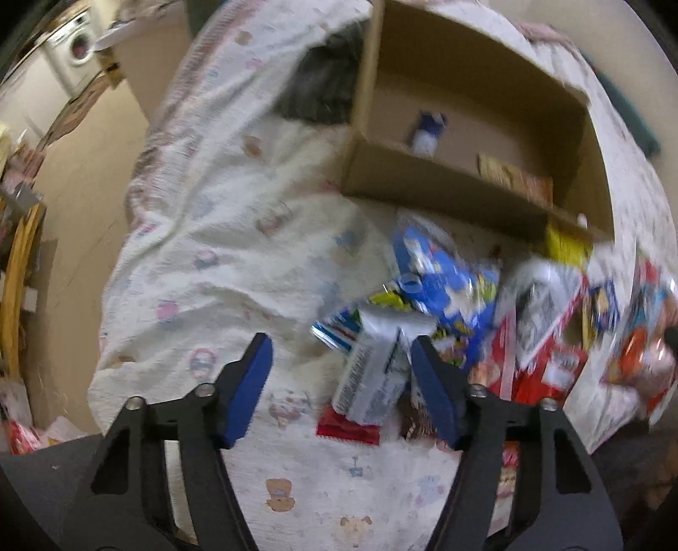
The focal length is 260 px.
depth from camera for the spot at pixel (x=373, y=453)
15.1 cm
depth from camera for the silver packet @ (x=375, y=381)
13.6 cm
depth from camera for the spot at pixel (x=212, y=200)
20.1 cm
